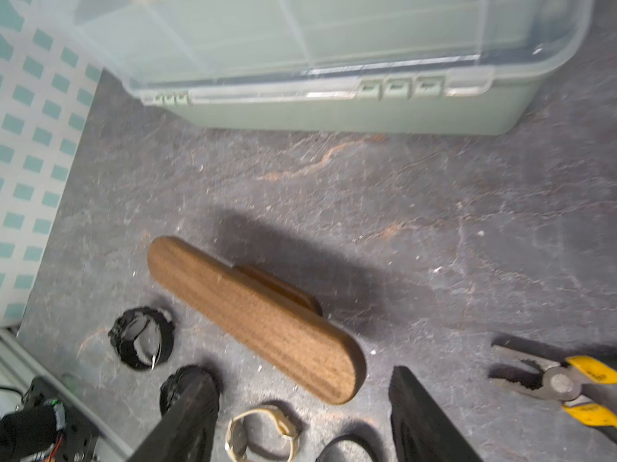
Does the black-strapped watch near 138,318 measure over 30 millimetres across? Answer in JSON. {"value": true}
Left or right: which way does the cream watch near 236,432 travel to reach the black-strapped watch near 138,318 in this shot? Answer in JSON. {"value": "left"}
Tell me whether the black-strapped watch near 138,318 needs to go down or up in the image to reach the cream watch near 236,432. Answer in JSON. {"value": "down"}
